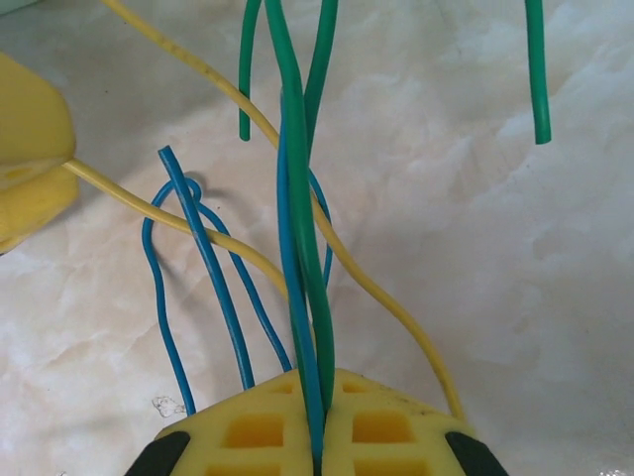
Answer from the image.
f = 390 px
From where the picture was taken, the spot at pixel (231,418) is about 7.0 cm away.
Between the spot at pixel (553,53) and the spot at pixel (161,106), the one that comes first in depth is the spot at pixel (553,53).
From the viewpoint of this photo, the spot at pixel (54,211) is 12.4 cm away.
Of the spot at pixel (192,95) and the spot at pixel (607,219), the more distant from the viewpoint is the spot at pixel (192,95).
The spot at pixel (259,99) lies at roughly 14.2 cm from the camera.
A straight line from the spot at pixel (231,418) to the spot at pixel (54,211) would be 9.7 cm long.
